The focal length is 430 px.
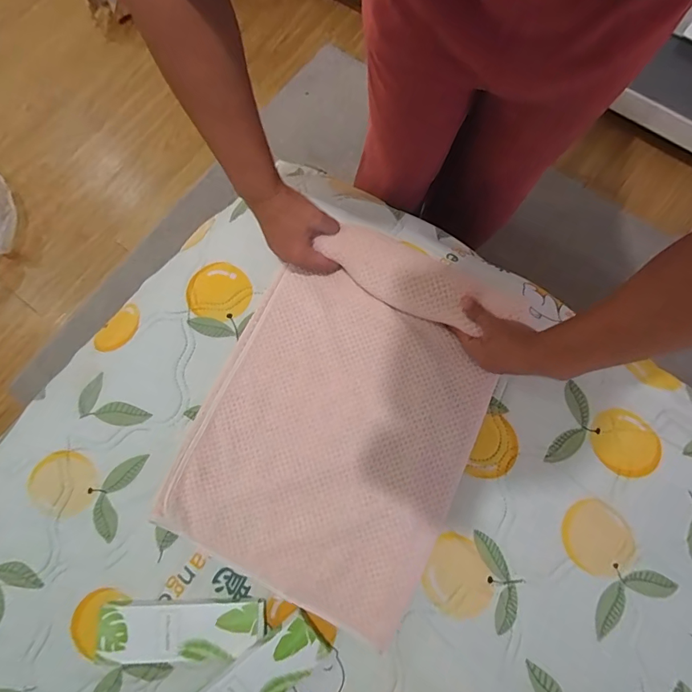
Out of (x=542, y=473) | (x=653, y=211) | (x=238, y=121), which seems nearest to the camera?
(x=238, y=121)

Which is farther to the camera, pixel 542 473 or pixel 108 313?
pixel 108 313

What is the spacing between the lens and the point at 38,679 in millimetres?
485

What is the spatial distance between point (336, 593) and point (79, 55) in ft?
5.34

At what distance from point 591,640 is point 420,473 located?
0.26m

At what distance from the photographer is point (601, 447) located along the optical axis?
0.53 metres

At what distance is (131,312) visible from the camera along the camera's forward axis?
60.5cm

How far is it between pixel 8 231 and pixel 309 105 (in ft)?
2.90

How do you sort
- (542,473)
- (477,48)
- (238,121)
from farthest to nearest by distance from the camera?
(542,473) > (477,48) > (238,121)

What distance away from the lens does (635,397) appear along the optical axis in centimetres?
54.2

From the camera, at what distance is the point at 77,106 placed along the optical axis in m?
1.25

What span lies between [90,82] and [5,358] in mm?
849

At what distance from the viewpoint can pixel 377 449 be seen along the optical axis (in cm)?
51.6

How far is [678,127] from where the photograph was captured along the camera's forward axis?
1020 millimetres

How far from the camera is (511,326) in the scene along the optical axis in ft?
1.53

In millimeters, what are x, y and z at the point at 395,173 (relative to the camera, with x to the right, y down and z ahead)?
(76, -262, 645)

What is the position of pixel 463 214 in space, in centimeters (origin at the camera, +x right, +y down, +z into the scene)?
(25.3, -28.4, 92.0)

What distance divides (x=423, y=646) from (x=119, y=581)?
0.36 m

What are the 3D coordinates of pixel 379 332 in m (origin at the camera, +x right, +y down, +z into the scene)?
(0.044, -0.018, 0.549)

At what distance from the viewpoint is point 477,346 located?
20.20 inches

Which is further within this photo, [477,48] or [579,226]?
[579,226]

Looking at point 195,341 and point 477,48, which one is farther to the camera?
point 195,341

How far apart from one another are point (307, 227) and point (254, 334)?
15.6 cm
